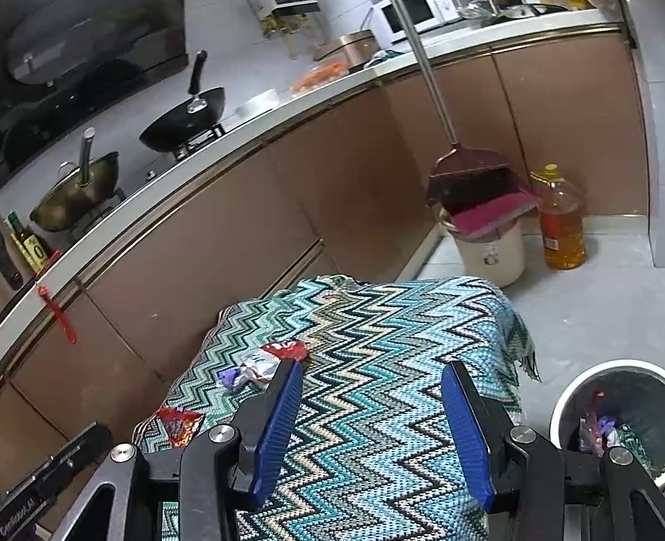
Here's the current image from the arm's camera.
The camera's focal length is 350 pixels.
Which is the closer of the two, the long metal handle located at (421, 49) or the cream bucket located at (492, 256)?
long metal handle
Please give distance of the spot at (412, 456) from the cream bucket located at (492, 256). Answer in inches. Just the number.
33.2
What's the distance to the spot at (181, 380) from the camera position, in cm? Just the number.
62.9
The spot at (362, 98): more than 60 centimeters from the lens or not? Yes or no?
yes
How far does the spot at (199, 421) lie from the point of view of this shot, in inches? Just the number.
19.4
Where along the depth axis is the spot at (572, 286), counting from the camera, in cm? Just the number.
90.1
